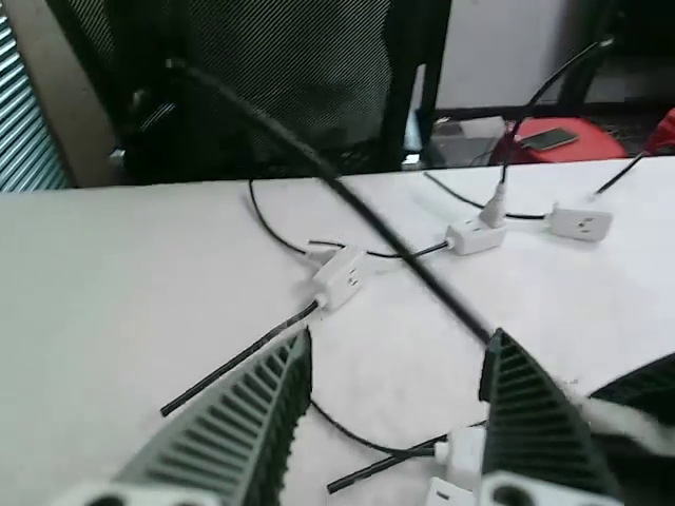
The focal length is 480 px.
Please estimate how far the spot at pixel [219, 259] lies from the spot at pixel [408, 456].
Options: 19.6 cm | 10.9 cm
19.6 cm
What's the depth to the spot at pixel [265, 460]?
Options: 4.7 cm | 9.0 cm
9.0 cm
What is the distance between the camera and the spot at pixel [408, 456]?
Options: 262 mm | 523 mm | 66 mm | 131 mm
262 mm
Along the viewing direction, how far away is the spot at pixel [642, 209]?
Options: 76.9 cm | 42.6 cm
42.6 cm
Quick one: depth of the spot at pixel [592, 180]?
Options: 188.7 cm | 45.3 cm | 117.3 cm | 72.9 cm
45.3 cm
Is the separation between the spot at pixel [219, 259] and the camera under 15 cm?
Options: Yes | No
No
